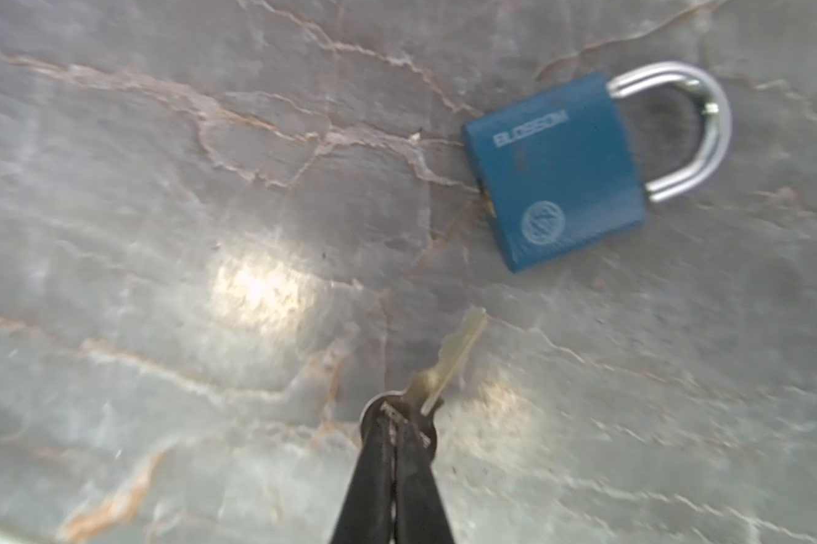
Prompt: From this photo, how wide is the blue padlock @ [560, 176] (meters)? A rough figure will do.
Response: around 0.04m

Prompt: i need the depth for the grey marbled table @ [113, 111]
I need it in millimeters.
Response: around 111mm

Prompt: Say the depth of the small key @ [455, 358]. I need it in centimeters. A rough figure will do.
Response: around 12cm

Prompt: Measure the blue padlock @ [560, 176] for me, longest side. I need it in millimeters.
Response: around 66mm

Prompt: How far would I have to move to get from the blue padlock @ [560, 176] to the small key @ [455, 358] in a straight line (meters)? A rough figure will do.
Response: around 0.05m

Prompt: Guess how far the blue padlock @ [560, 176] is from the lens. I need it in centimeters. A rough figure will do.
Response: around 10cm

